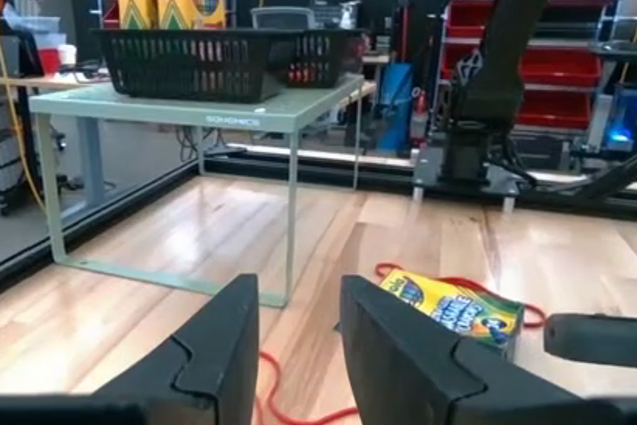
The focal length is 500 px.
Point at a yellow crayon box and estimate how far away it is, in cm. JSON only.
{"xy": [485, 317], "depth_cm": 34.4}
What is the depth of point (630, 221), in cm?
57.5
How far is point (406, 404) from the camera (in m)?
0.071
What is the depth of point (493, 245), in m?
0.515
